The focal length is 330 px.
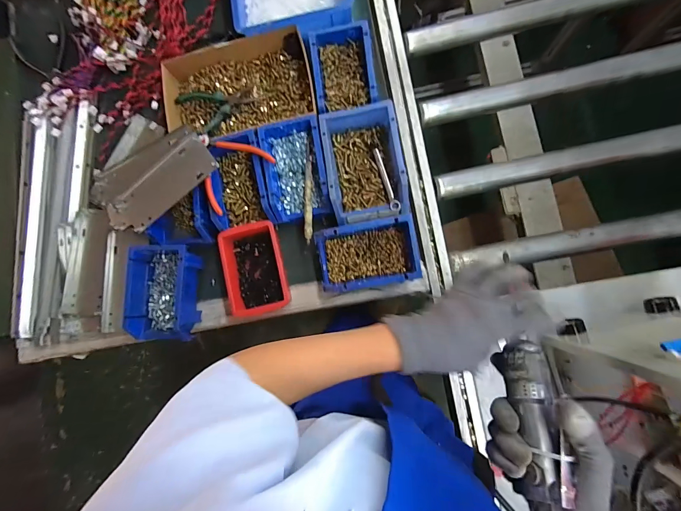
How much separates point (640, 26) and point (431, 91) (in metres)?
0.75

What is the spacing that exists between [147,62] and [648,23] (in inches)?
62.47

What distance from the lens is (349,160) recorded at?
0.57 m

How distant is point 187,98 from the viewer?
61.6cm

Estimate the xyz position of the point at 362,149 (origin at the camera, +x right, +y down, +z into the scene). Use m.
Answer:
(0.038, -0.187, 0.581)

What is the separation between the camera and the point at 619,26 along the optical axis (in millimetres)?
1278

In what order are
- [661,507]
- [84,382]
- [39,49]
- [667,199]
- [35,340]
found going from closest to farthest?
[661,507] → [35,340] → [39,49] → [667,199] → [84,382]

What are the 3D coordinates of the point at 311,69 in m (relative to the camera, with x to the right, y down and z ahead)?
(-0.048, -0.312, 0.553)

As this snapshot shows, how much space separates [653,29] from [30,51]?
182.0cm

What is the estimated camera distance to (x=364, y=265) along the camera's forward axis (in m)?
0.55

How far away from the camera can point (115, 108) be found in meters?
0.65

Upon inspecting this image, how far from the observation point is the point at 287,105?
23.94 inches

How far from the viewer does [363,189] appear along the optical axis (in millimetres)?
566

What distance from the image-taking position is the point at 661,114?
1130 millimetres

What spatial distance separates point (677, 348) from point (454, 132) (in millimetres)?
1183

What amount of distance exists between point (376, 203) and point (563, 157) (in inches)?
13.94

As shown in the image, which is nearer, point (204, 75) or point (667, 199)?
point (204, 75)

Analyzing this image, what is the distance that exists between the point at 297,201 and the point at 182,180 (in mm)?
185

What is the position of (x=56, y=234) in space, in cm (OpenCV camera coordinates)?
(-51.9, -3.8, 60.1)

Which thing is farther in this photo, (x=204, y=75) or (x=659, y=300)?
(x=204, y=75)

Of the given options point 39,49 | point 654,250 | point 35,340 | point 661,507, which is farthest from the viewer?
point 654,250

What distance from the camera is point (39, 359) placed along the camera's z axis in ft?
2.00

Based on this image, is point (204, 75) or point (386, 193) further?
point (204, 75)
